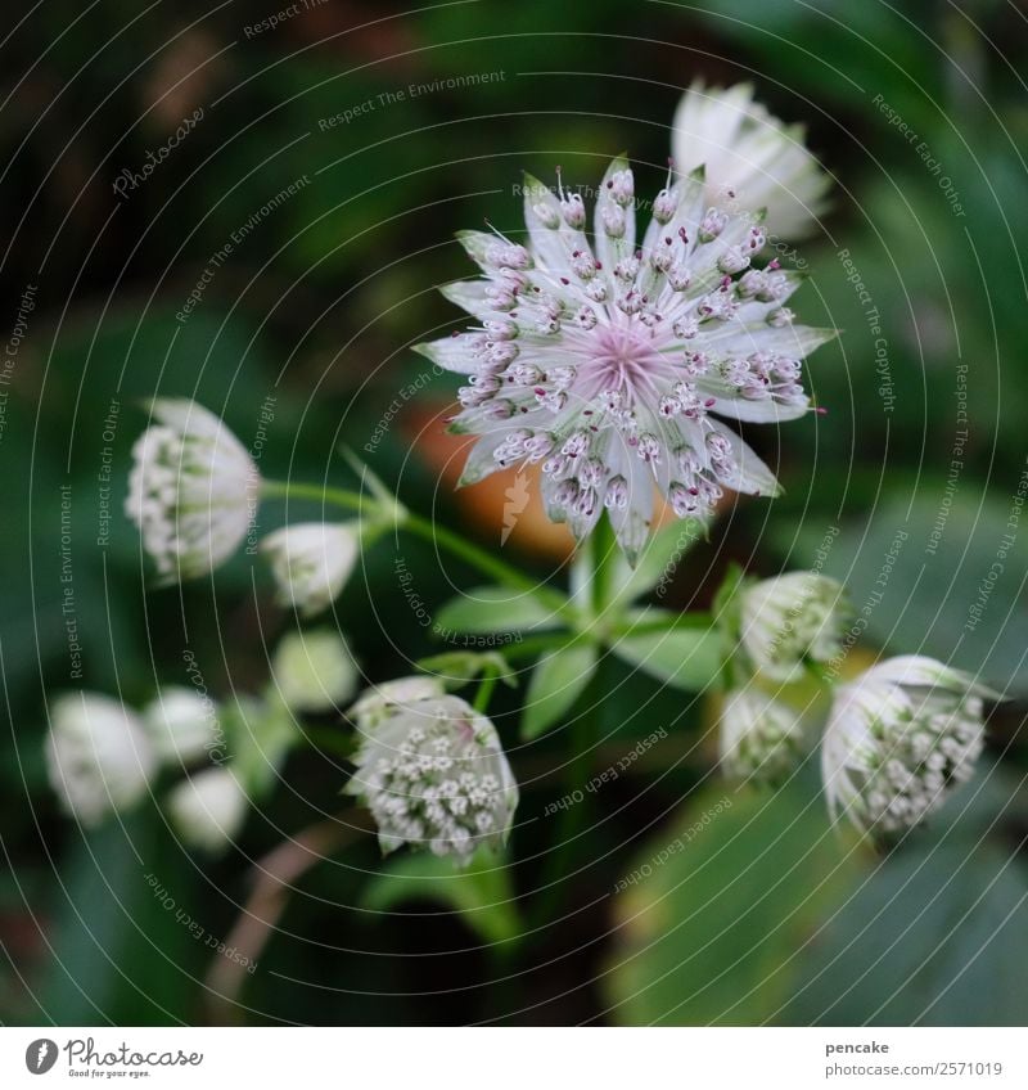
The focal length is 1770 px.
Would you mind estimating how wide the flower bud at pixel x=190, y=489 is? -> That'd be about 1.4 centimetres.
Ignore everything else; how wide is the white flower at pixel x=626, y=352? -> The white flower at pixel x=626, y=352: about 2.9 centimetres.
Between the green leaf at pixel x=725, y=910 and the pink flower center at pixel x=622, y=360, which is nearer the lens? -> Pretty sure it's the pink flower center.
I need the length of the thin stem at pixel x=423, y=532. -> It measures roughly 2.5 centimetres.
